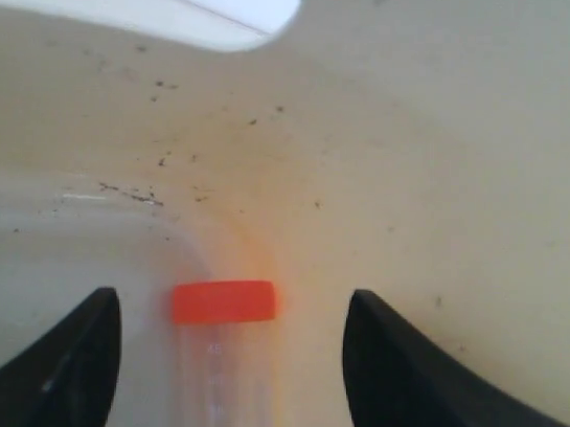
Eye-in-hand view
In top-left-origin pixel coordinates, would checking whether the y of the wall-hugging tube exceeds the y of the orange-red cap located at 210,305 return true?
yes
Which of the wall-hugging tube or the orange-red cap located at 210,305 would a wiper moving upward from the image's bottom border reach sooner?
the wall-hugging tube
